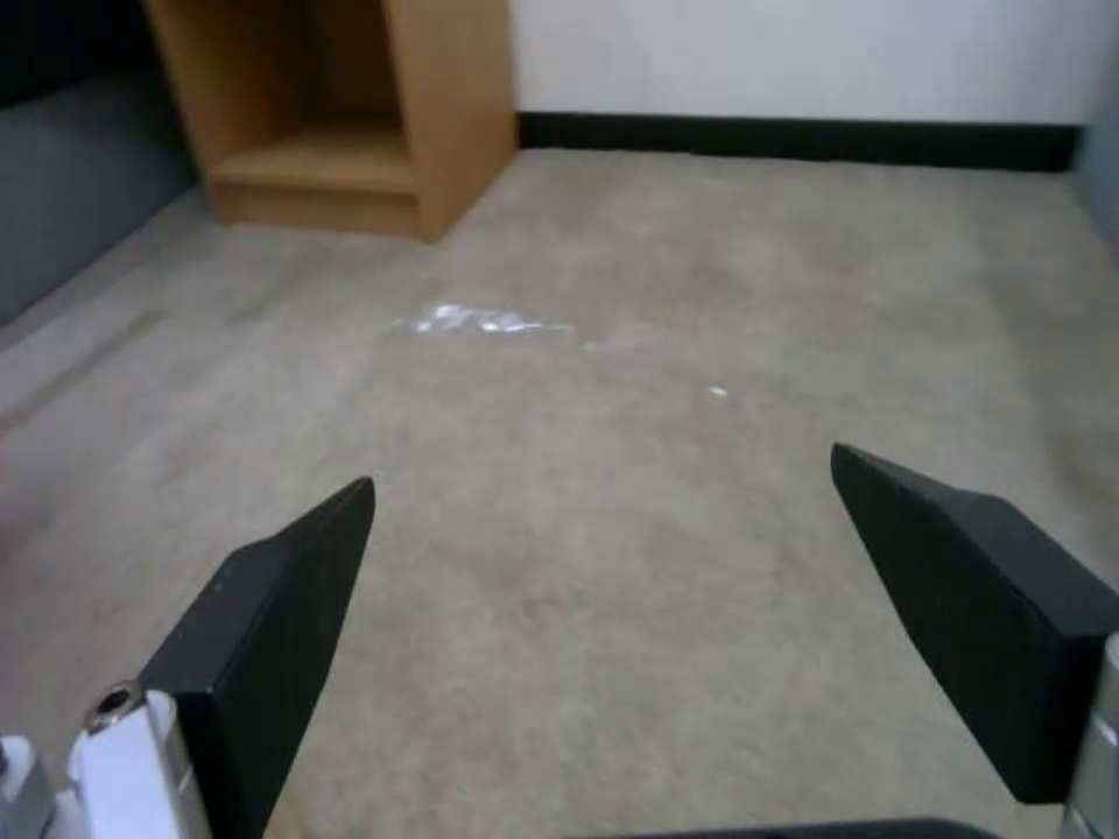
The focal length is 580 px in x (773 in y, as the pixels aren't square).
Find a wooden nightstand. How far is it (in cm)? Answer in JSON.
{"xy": [350, 117], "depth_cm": 101.2}
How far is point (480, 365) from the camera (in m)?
0.589
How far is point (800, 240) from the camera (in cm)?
71.8
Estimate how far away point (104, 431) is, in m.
0.561
